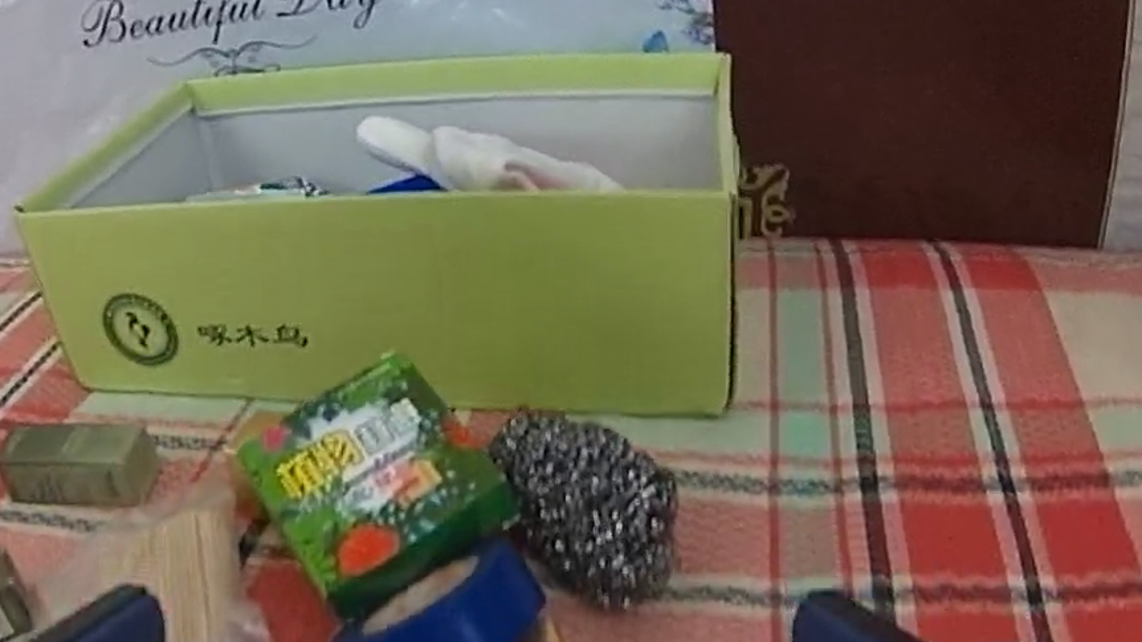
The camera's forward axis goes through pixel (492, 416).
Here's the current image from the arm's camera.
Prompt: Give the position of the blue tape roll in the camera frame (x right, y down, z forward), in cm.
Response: -0.7, 6.4, 23.5

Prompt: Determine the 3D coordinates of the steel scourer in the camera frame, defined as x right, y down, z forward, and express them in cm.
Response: 3.1, 4.1, 28.0

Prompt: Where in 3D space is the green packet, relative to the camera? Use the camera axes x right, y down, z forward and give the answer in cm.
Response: -2.9, 3.3, 27.8

